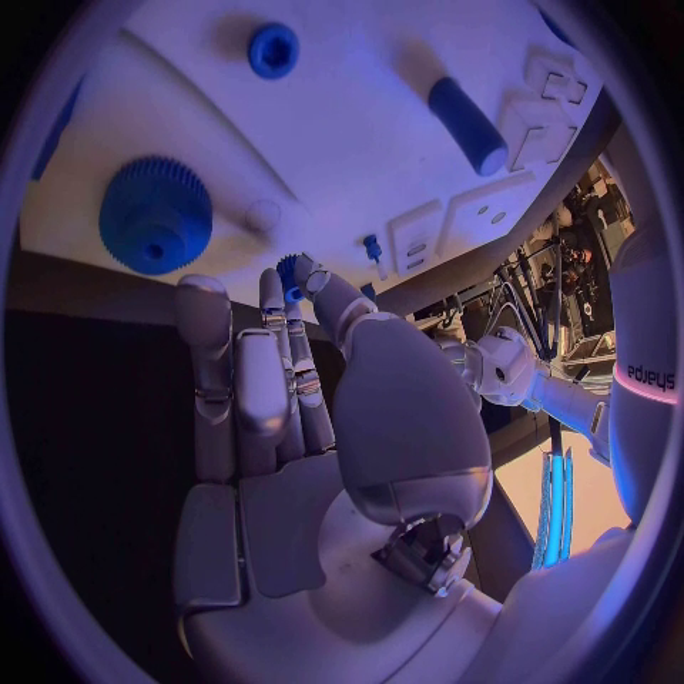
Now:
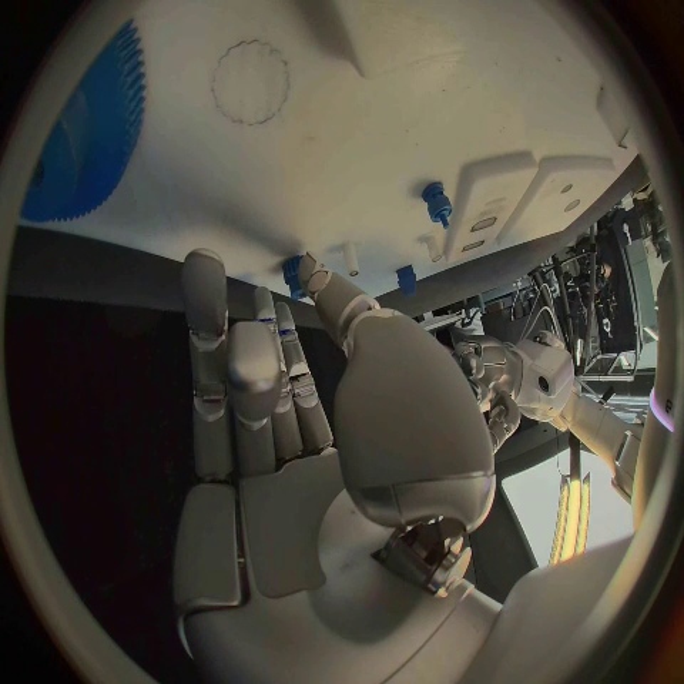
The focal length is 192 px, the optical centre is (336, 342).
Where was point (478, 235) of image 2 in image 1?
[415, 257]
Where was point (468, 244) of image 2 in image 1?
[409, 264]
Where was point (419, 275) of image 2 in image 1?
[378, 290]
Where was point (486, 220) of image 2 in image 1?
[417, 247]
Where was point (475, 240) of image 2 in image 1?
[414, 260]
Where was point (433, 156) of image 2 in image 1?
[364, 223]
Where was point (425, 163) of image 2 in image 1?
[359, 228]
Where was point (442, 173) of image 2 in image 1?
[373, 229]
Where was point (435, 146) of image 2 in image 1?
[363, 219]
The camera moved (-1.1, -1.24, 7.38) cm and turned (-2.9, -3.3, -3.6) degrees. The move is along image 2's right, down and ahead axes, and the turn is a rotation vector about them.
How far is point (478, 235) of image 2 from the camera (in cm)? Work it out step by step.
Match in image 1: (415, 257)
Lens distortion: too large to triangulate
Depth ≈ 13.7 cm
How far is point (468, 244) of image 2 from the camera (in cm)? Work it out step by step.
Match in image 1: (409, 264)
Lens distortion: too large to triangulate
Depth ≈ 15.2 cm
